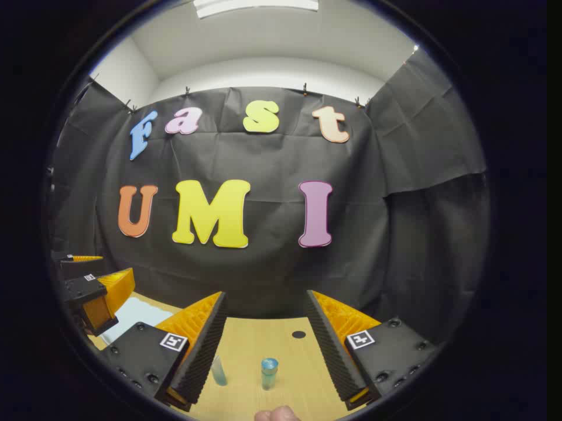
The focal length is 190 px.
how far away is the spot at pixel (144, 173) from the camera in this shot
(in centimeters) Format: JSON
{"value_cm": 77.6}

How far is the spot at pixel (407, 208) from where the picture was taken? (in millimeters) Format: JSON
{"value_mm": 832}

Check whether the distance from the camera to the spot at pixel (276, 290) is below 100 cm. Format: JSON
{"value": true}

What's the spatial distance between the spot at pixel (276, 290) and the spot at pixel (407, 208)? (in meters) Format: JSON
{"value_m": 0.822}

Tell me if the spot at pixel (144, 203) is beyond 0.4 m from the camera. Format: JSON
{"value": true}

